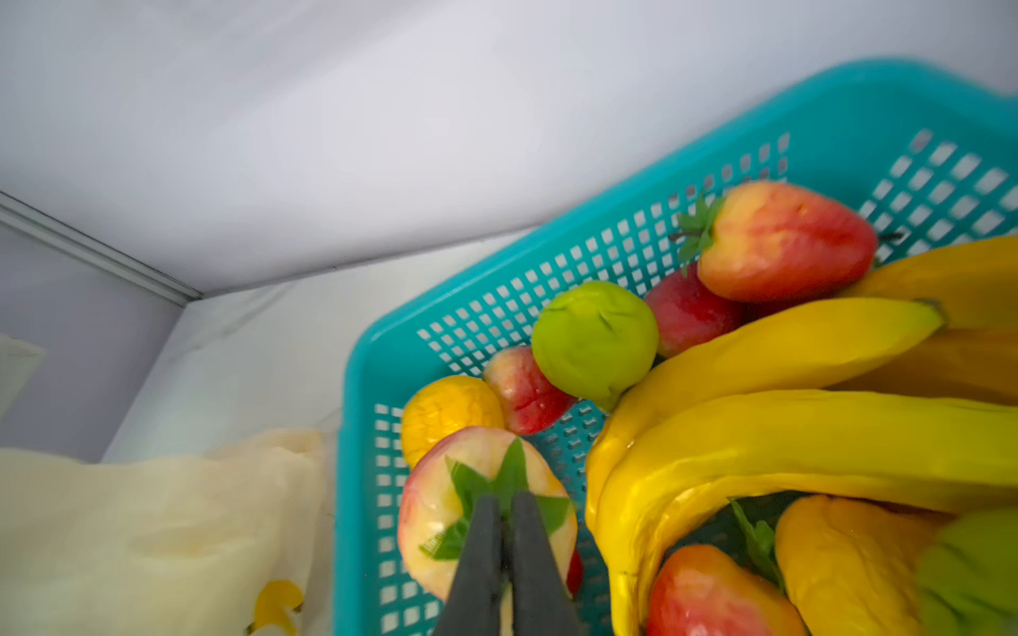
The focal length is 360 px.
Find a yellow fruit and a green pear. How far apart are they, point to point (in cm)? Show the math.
Yellow fruit: at (457, 403), depth ≈ 21.6 cm
Green pear: at (595, 329), depth ≈ 19.9 cm
Offset across the image ≈ 9.0 cm
Depth offset = 21.6 − 19.9 = 1.7 cm
Distance = √(offset across the image² + depth offset²) = √(9.0² + 1.7²) = 9.2 cm
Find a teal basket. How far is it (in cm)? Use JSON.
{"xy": [899, 140], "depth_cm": 17.7}
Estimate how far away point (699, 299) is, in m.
0.219
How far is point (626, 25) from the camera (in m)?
0.229
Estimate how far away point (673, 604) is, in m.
0.163
